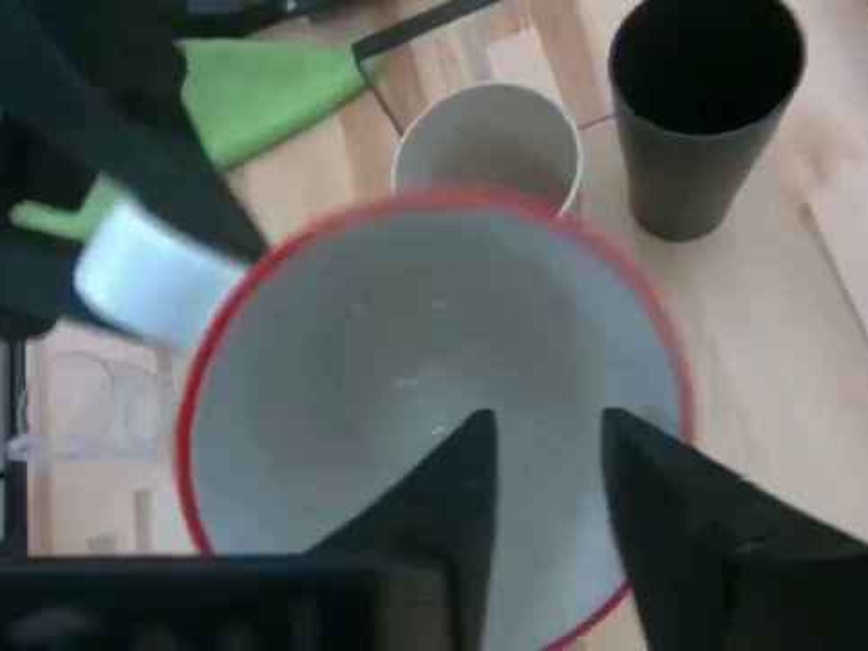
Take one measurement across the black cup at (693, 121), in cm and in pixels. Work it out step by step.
Actual size ≈ 6.4 cm
Edges: (615, 121), (778, 121)
Size in the image = 778 - 615 = 163 px
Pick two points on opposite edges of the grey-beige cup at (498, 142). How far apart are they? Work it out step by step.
Actual size ≈ 8.1 cm
Edges: (406, 128), (581, 155)
Size in the image = √((581 - 406)² + (155 - 128)²) = 177 px
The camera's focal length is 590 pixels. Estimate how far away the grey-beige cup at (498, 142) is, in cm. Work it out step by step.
Depth = focal length × actual size / size in the image = 590 × 8.1 / 177 = 27.0 cm
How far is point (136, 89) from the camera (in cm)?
13.0
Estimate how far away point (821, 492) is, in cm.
32.3
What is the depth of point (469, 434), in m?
0.093
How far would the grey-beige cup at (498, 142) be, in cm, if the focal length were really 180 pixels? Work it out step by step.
Depth = focal length × actual size / size in the image = 180 × 8.1 / 177 = 8.2 cm
